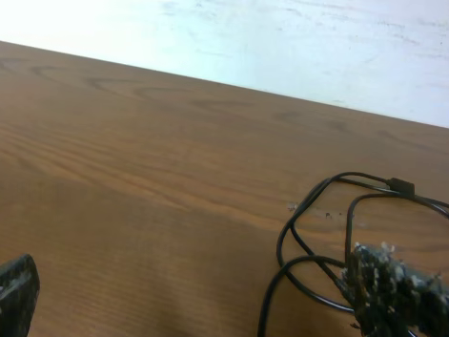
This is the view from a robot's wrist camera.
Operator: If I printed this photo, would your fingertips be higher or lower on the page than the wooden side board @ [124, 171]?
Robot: In the photo, the fingertips appear lower than the wooden side board @ [124, 171].
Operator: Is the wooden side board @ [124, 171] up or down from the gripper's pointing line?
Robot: To aim directly at the wooden side board @ [124, 171], the end effector must shift, in its own frame, down.
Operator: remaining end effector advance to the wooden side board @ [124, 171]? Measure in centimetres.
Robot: Roughly 25 cm ahead of the tips.
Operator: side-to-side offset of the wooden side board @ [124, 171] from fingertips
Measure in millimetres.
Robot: For the wooden side board @ [124, 171]: 69 mm to the left.
